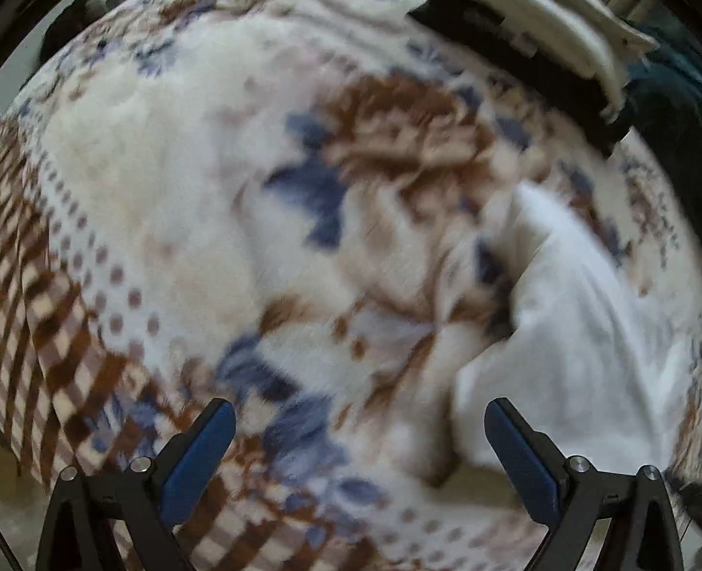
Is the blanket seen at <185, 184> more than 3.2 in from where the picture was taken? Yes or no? yes
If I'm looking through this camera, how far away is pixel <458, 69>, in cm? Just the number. 24.7
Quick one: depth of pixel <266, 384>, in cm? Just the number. 13.9
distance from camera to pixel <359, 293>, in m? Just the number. 0.164
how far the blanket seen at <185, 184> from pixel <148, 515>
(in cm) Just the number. 18.3
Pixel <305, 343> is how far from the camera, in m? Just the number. 0.147
